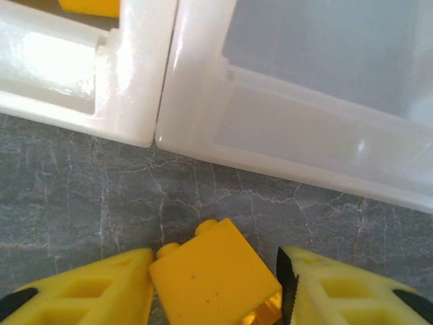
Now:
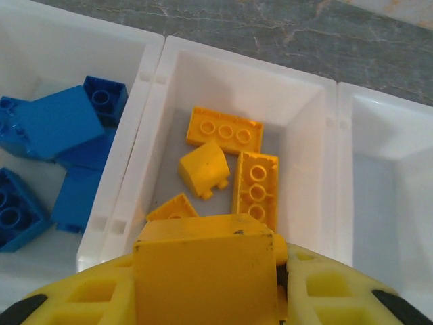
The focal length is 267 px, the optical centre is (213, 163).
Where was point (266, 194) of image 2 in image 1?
out of view
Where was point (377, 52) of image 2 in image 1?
out of view
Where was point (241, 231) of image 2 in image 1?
moved
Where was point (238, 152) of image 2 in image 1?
out of view
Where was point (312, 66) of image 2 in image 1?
out of view
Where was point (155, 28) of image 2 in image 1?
out of view
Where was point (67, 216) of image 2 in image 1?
out of view
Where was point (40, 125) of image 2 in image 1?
out of view
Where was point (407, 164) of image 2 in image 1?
out of view
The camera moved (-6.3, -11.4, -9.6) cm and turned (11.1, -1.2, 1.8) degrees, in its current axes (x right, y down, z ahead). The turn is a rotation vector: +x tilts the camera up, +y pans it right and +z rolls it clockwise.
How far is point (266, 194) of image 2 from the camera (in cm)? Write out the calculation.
Same point in image 1: out of view, so can't triangulate
Depth ≈ 20.9 cm
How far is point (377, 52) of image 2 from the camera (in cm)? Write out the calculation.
Same point in image 1: out of view, so can't triangulate
Depth ≈ 31.5 cm
